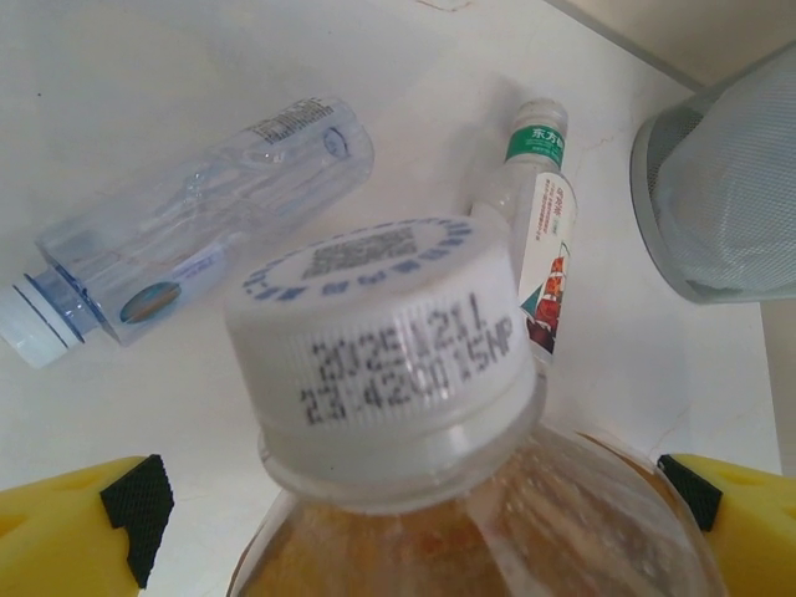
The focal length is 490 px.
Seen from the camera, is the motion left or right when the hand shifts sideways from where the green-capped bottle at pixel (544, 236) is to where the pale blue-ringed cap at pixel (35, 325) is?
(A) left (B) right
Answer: A
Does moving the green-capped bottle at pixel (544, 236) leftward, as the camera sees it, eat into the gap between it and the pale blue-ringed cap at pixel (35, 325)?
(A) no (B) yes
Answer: B
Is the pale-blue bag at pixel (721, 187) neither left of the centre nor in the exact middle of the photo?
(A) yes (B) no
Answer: A
